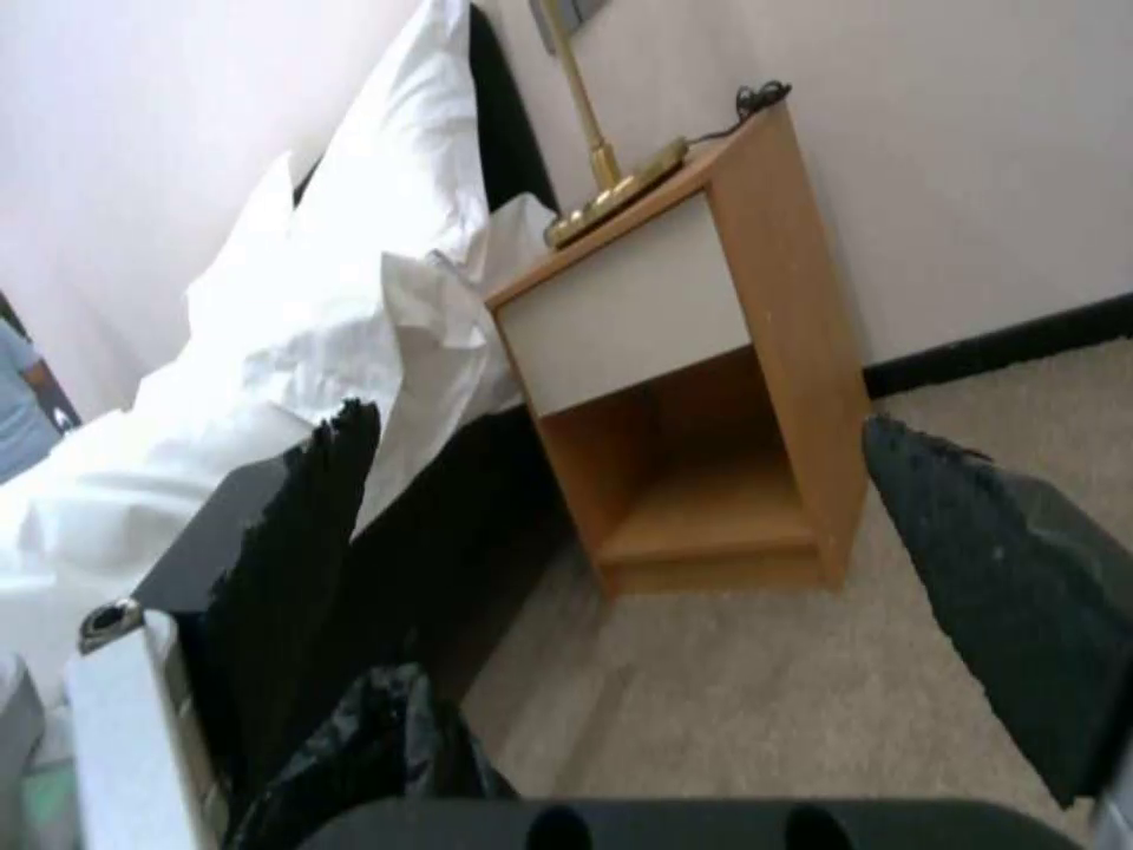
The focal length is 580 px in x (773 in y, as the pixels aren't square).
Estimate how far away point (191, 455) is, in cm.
58.8
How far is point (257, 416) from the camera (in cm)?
62.9
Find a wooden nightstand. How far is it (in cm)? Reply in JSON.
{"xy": [682, 346], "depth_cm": 72.3}
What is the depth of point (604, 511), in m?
0.989
